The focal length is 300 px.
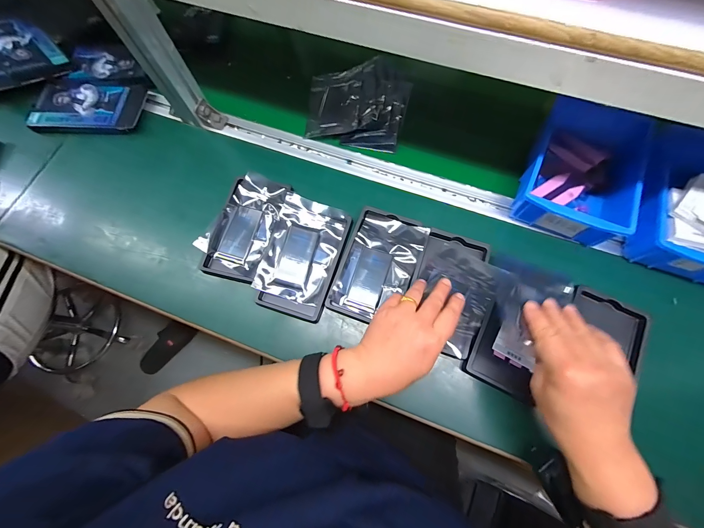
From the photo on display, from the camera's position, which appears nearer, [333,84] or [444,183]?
[444,183]

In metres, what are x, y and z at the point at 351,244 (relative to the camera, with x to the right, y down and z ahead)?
(0.000, -0.028, 0.421)

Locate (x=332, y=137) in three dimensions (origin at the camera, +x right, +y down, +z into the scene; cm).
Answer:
(-3.2, -21.0, 49.4)

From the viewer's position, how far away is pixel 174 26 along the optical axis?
0.555m

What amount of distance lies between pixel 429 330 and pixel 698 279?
388 millimetres

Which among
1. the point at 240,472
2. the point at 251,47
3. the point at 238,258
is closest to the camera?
the point at 240,472

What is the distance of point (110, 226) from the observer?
44.3 cm

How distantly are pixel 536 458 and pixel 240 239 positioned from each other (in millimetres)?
452

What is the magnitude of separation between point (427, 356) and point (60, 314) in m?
1.213

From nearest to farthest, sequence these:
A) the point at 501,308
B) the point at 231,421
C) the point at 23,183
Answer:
the point at 231,421 < the point at 501,308 < the point at 23,183

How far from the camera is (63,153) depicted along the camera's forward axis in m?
0.491

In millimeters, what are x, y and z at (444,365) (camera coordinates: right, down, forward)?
(117, 129, 377)

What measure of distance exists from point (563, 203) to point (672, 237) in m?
0.120

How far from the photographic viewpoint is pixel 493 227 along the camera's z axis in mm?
627

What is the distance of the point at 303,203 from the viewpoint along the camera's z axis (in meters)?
0.432

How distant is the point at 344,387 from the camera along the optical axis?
0.294 meters

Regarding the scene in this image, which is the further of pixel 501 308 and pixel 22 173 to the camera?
pixel 22 173

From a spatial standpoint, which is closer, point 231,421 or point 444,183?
point 231,421

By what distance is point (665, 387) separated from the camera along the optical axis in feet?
1.713

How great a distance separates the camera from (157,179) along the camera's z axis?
0.484m

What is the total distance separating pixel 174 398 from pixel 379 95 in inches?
20.20

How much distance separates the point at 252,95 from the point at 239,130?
160 millimetres

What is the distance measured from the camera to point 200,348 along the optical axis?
3.574ft
